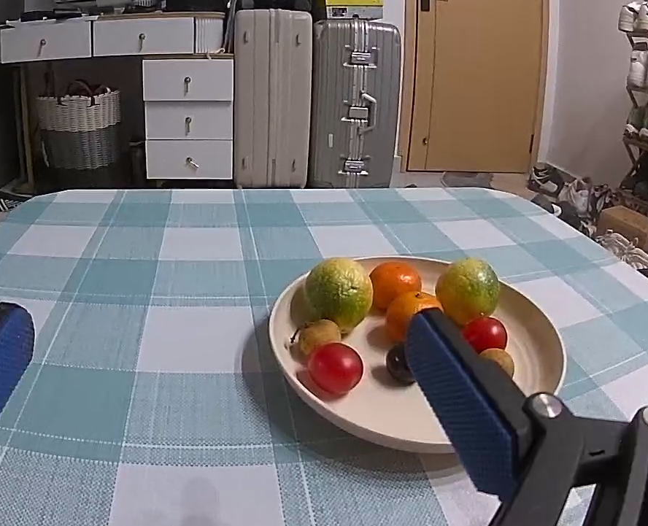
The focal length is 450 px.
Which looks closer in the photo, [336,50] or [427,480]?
[427,480]

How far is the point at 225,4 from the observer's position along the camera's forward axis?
1.580 metres

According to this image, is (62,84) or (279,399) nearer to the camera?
(279,399)

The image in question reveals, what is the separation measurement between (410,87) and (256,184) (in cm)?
111.6

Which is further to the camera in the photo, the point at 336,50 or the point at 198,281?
the point at 336,50

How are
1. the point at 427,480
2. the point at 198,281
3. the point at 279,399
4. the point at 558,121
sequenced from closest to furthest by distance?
the point at 427,480 → the point at 279,399 → the point at 198,281 → the point at 558,121

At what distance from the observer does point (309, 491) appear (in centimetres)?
22.2

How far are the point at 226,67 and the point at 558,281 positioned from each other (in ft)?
5.203

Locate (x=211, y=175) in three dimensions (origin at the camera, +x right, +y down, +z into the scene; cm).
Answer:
(-48.5, -37.7, 186.7)

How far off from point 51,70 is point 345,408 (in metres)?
2.032

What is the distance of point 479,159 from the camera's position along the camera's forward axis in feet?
8.805

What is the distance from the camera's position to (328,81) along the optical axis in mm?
1745

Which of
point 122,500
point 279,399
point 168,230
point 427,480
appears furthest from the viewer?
point 168,230

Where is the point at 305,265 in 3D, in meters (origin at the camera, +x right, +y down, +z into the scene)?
(-0.018, 0.003, 0.451)

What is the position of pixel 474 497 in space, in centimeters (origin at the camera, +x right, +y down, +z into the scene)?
(9.2, 13.5, 22.1)

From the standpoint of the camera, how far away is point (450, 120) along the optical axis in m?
2.520

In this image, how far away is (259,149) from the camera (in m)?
1.836

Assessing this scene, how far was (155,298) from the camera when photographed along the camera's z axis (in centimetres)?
36.5

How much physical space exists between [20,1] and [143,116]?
0.916 m

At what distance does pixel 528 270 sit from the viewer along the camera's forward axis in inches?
18.75

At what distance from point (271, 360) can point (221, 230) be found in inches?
9.05

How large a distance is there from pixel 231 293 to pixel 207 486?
20.1 centimetres

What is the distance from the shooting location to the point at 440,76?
7.803ft
